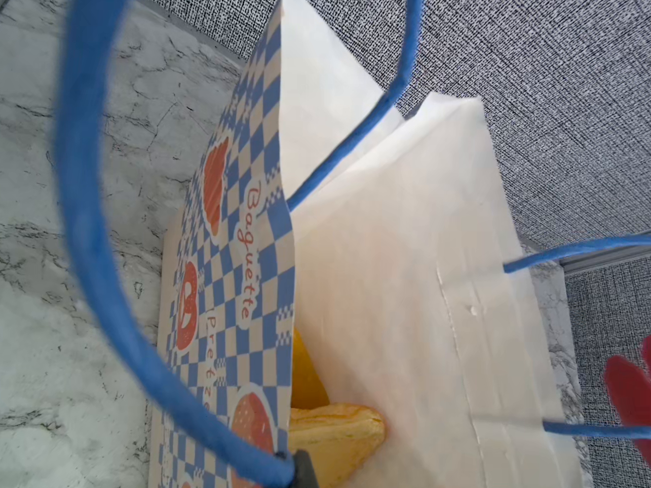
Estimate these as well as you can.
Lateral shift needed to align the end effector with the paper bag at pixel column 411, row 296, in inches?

right by 3.2 inches

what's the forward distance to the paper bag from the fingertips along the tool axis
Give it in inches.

4.6 inches

